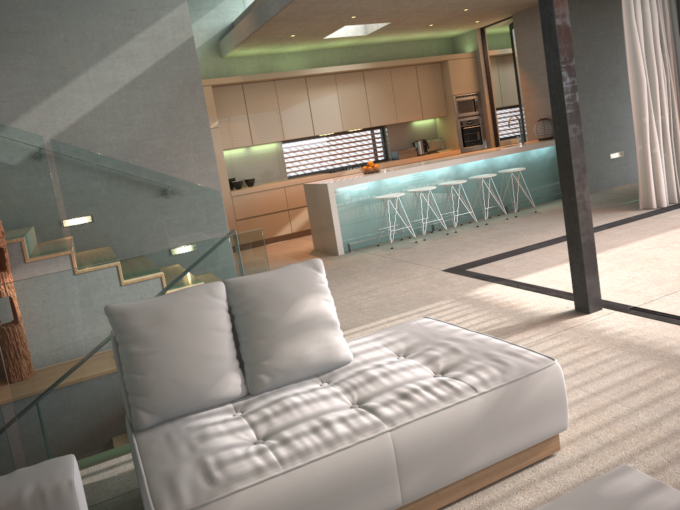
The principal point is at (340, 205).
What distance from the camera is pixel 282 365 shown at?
248 cm

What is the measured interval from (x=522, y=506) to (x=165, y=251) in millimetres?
1981

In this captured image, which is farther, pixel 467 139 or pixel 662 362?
pixel 467 139

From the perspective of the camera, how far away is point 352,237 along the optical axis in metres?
7.48

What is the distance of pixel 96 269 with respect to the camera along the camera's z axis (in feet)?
9.42

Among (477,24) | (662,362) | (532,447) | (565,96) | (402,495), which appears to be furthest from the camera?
(477,24)

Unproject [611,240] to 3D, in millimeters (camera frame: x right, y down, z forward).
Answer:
(2724, 344, 5878)

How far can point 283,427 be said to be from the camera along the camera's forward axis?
2.12m

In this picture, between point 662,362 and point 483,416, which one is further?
point 662,362

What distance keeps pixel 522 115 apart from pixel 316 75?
3825 mm

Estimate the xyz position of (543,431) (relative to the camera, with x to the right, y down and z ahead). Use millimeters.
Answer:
(788, 873, 2273)

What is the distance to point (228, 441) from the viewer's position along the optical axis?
208 cm

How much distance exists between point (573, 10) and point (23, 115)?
7.48 m

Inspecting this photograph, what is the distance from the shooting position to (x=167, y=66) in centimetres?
630

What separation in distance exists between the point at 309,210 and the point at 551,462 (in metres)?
5.72

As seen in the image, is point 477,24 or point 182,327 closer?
point 182,327

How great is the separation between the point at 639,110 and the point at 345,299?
433 cm

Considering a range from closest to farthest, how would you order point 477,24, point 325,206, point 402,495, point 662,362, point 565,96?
point 402,495 < point 662,362 < point 565,96 < point 325,206 < point 477,24

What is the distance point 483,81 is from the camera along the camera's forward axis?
10.4 metres

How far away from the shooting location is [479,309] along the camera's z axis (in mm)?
4338

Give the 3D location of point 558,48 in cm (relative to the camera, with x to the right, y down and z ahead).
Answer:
(137, -99, 369)

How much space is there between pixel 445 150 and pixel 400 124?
93 centimetres

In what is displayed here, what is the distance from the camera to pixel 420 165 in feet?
25.3
